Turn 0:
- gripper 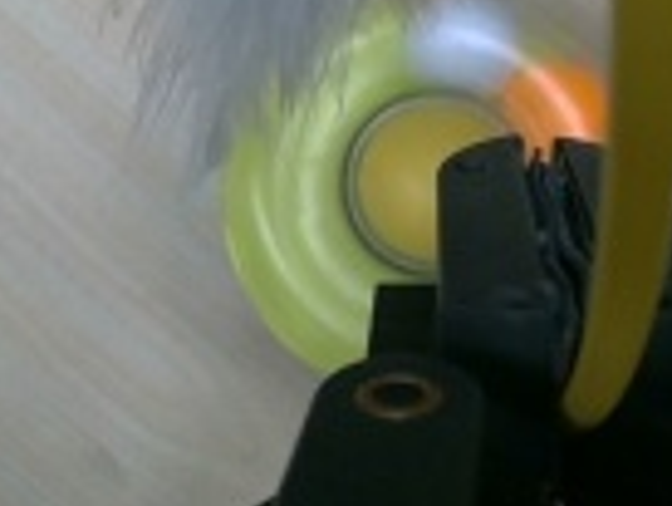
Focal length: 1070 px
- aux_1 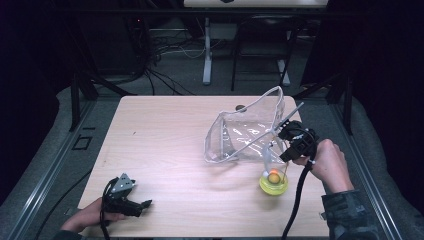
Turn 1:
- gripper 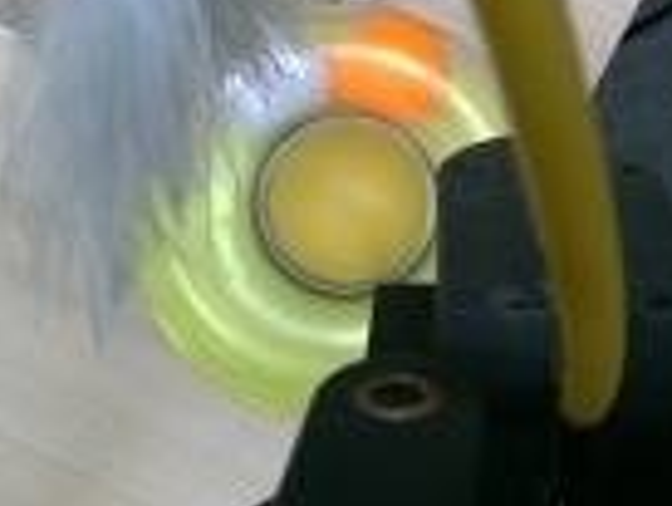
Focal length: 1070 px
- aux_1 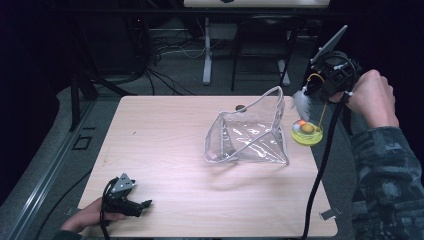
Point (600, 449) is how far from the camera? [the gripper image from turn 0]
From where the picture was taken, point (600, 449) is about 80 mm away.

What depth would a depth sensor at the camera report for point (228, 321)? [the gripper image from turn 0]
The distance between the camera and point (228, 321) comes out to 294 mm.

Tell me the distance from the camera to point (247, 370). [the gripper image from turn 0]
The distance from the camera to point (247, 370) is 296 mm.

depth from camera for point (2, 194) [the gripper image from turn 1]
The depth at point (2, 194) is 405 mm.

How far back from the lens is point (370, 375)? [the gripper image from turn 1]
The distance between the camera and point (370, 375) comes out to 79 mm.

